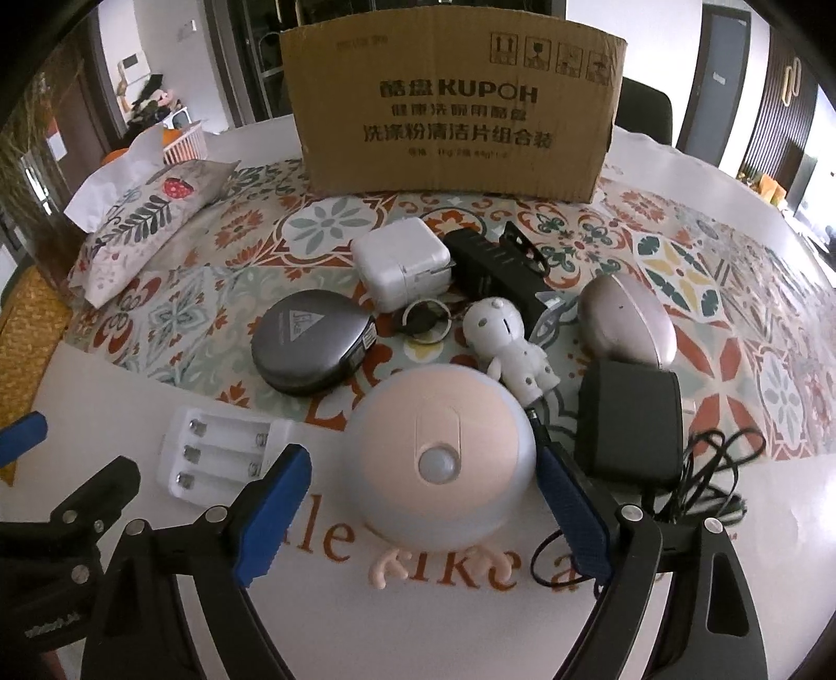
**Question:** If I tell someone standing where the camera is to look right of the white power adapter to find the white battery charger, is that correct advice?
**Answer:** no

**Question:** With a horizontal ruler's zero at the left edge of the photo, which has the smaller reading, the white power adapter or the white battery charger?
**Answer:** the white battery charger

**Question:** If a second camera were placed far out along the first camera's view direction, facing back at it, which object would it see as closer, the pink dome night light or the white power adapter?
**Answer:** the white power adapter

